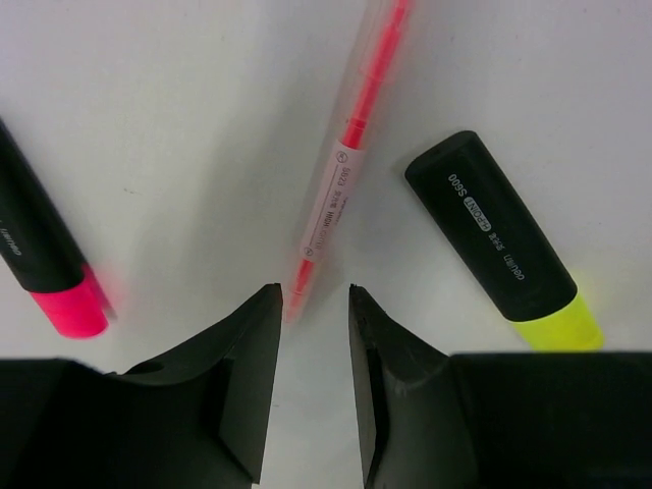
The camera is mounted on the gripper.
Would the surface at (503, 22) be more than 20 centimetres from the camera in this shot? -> no
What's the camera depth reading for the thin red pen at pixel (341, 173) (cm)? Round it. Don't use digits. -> thirteen centimetres
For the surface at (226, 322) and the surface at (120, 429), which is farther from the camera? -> the surface at (226, 322)
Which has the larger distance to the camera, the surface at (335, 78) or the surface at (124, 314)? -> the surface at (124, 314)
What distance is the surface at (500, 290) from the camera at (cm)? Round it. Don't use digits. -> fourteen centimetres
